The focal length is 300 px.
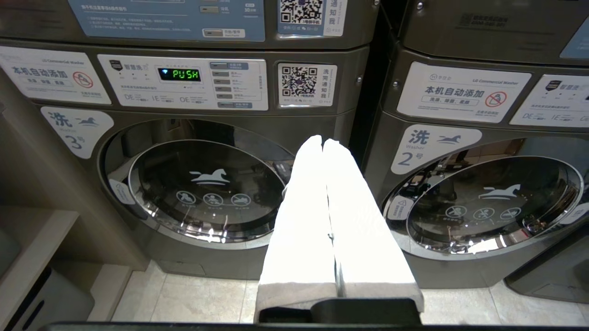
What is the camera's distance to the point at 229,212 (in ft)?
2.82

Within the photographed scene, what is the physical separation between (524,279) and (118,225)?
147.3 cm

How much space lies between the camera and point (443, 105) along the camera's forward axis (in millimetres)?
547

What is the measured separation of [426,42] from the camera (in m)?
0.47

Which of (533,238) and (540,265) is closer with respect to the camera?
(533,238)

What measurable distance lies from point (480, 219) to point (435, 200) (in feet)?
0.53

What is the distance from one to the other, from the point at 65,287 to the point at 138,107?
0.79m

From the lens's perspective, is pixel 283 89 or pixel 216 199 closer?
pixel 283 89

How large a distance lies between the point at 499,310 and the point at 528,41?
1.13 m

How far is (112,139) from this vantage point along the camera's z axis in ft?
2.20

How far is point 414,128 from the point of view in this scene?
23.34 inches

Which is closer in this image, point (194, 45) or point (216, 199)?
point (194, 45)

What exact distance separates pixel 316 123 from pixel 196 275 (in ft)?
3.02

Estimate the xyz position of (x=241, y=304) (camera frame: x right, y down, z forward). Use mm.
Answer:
(-204, 528, 1167)

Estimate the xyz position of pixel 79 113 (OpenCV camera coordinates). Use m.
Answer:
(-0.429, -0.109, 0.603)

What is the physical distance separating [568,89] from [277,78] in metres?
0.49

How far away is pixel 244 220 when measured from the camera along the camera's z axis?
0.90 metres

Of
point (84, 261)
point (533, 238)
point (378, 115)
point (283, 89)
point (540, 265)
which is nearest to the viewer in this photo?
point (283, 89)

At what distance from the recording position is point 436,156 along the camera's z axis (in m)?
0.64

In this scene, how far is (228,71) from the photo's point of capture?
50.6 centimetres

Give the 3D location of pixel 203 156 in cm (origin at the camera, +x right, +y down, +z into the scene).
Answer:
(-20.9, -2.6, 70.2)

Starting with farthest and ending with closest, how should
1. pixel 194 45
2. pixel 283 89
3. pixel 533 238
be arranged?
pixel 533 238 > pixel 283 89 > pixel 194 45

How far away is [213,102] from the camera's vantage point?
21.84 inches
